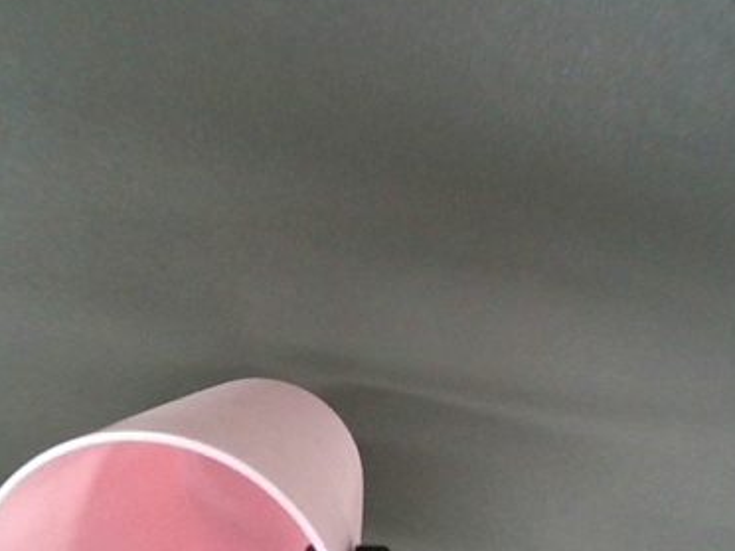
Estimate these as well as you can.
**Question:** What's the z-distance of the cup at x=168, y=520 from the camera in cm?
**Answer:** around 22.5cm

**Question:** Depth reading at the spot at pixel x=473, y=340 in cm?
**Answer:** around 24.0cm

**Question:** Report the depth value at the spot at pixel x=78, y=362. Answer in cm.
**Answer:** around 24.8cm

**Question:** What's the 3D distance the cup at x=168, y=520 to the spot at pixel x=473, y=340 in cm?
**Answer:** around 10.8cm

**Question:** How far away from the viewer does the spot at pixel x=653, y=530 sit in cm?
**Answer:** around 24.5cm

